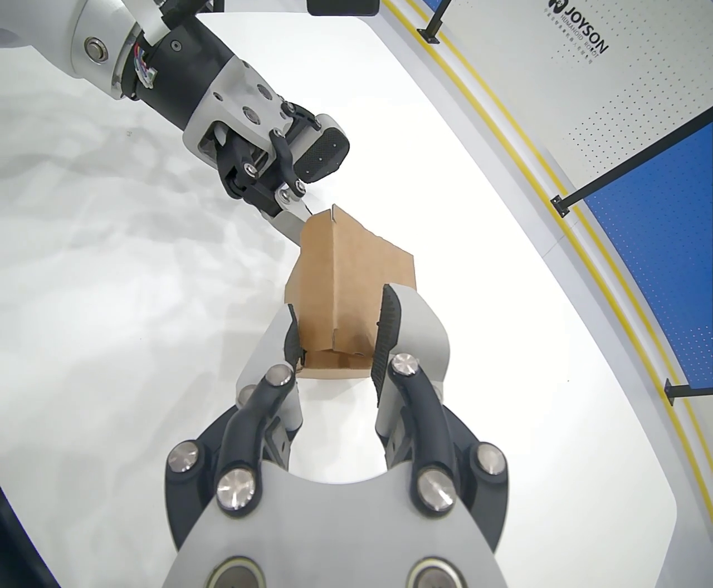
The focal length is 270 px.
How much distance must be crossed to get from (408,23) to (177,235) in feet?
8.21

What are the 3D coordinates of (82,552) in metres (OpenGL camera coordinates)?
(-0.168, -0.162, -0.148)

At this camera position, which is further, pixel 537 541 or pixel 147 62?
pixel 537 541

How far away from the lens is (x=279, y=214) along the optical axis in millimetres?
172

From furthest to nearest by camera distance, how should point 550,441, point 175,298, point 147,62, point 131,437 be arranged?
point 550,441, point 175,298, point 131,437, point 147,62

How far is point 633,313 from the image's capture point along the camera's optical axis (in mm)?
1624

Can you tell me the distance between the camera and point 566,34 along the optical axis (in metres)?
1.36

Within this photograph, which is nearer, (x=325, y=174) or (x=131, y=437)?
(x=131, y=437)

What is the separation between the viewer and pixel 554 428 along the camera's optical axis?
0.32 meters

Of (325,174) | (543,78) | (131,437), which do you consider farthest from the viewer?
(543,78)

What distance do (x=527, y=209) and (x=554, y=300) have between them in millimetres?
1505

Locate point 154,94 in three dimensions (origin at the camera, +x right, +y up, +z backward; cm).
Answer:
(-11.2, 11.5, -14.4)

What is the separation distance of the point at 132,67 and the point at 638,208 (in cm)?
211.4

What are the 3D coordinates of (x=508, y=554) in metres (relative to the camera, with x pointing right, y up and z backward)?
(0.160, -0.260, -0.252)

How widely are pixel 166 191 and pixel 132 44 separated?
0.13 metres

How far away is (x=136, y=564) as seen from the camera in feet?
0.52

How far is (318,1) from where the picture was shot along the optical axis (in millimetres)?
119

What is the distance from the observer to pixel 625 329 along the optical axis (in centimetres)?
159.0

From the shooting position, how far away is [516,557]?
0.835 ft

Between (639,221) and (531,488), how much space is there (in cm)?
188.3

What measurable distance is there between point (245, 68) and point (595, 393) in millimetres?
552

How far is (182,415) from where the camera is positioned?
0.19 m

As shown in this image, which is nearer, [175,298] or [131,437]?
[131,437]
